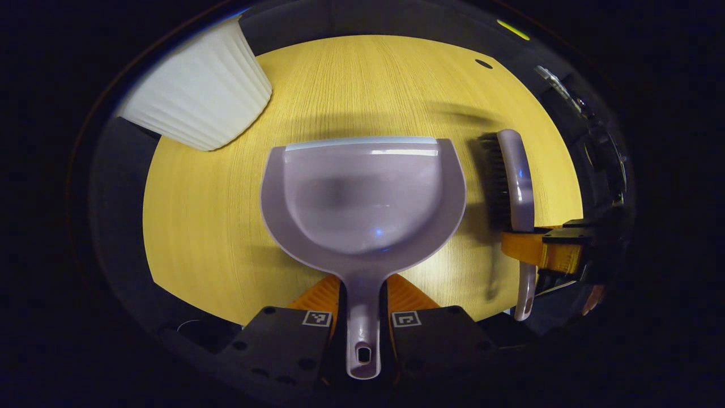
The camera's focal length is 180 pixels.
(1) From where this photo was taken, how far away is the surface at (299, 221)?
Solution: About 14.7 centimeters.
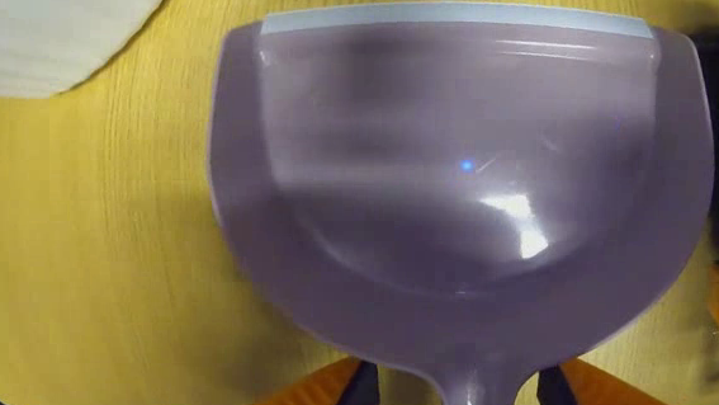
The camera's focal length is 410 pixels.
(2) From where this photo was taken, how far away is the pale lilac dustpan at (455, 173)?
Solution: About 15.6 centimeters.
